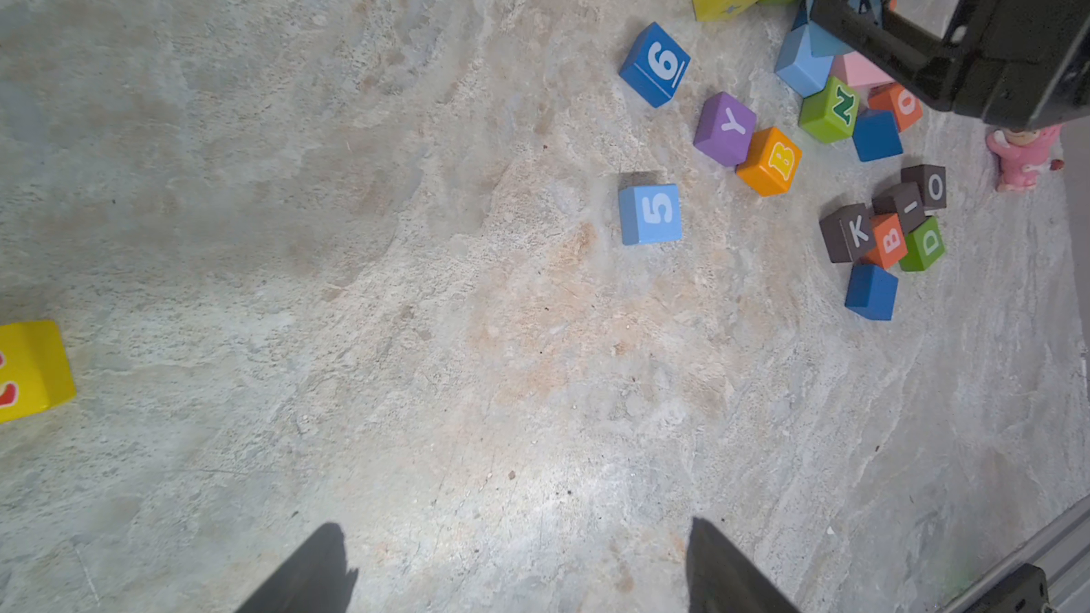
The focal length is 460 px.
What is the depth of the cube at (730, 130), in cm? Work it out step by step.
True size: about 3.4 cm
Edges: (699, 120), (752, 137)
Size in pixels = sqrt((752 - 699)^2 + (137 - 120)^2) = 56 px
Distance = focal length * true size / size in pixels = 460 * 3.4 / 56 = 27.9 cm
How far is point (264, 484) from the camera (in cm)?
19.2
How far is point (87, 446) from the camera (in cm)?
17.1
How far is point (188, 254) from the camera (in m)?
0.184
